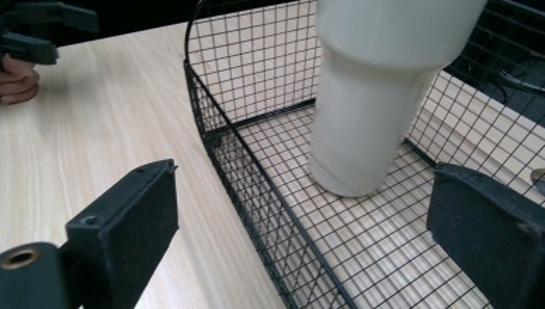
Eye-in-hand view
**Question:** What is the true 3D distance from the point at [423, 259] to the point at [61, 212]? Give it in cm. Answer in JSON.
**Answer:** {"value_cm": 32.1}

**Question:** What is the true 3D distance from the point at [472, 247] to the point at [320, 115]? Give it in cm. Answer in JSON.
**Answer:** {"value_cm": 17.8}

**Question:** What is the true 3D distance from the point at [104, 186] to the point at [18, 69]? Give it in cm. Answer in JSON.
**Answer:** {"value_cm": 18.8}

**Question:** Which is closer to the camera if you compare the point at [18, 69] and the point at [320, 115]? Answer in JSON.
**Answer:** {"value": "point at [320, 115]"}

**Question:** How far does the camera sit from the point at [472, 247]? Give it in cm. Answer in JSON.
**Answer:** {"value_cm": 7.8}

